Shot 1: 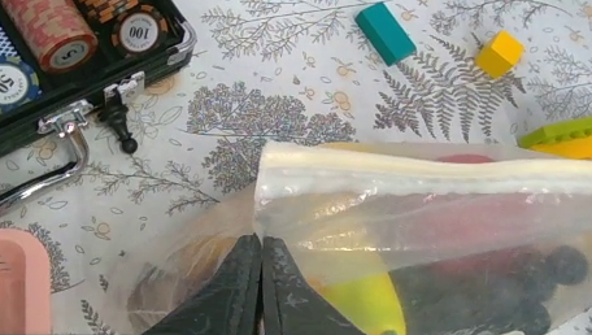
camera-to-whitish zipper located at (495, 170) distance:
19.5 cm.
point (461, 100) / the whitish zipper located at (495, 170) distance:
29.4 cm.
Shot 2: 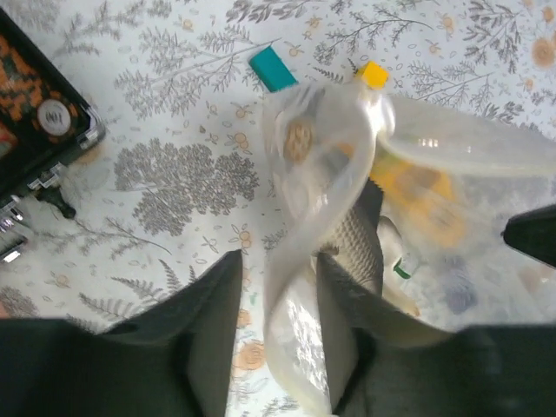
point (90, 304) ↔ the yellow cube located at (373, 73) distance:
35.1 cm.
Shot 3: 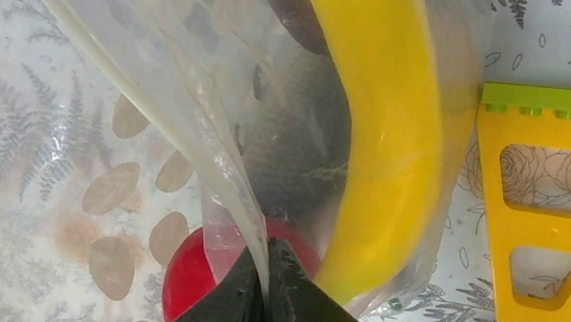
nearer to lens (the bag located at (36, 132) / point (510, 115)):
Point (510, 115).
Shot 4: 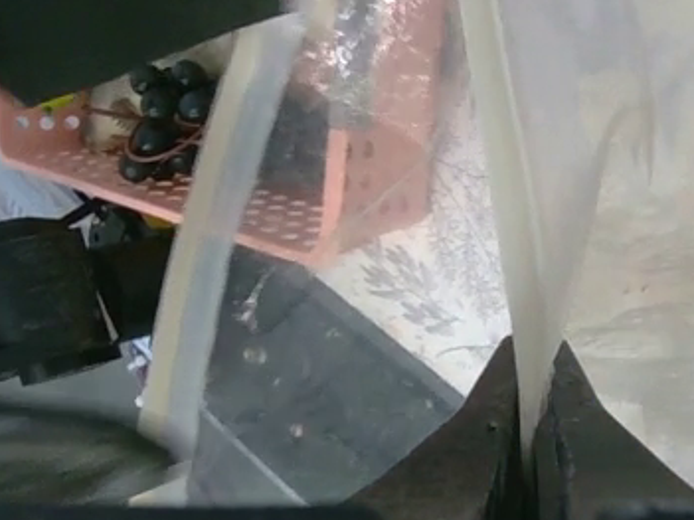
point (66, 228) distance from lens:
51.9 cm.
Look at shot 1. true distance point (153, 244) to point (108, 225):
3.1 cm.
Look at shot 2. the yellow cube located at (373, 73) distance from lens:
38.6 cm.
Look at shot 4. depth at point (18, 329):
48.9 cm.
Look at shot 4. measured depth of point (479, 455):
9.0 cm.
